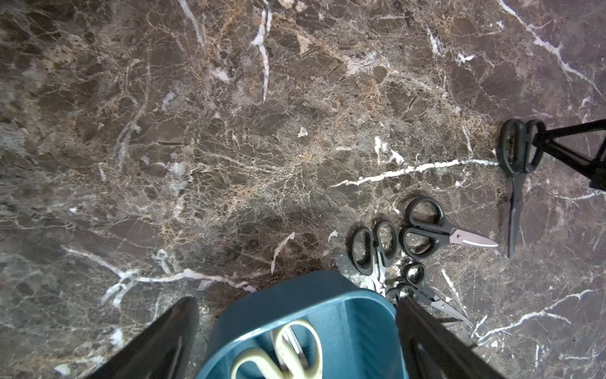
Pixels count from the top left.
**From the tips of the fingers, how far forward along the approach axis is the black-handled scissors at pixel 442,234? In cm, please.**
14 cm

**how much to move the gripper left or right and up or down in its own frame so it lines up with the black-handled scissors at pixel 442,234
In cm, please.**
18 cm right and 7 cm down

